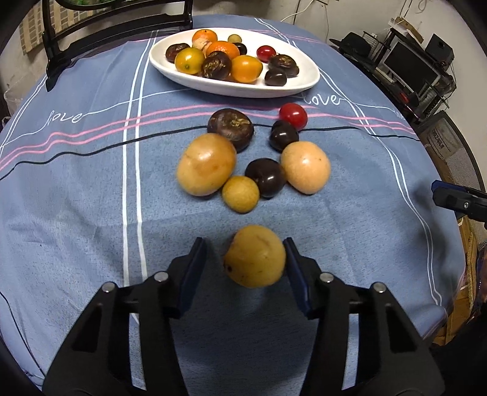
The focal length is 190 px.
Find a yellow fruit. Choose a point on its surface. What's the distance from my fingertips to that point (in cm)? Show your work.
Where the fingertips would meet: at (242, 242), depth ≈ 13.1 cm
Yellow fruit: at (255, 256), depth ≈ 9.6 cm
Forward = object depth - fingertip depth = 9.6 - 13.1 = -3.5 cm
Right of the fingertips ≈ 0.7 cm
Down from the fingertips ≈ -0.1 cm
Distance = √(forward² + right² + down²) = √((-3.5)² + 0.7² + (-0.1)²) = 3.6 cm
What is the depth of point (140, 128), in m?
0.158
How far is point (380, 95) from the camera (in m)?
0.302
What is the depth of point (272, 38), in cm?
27.2
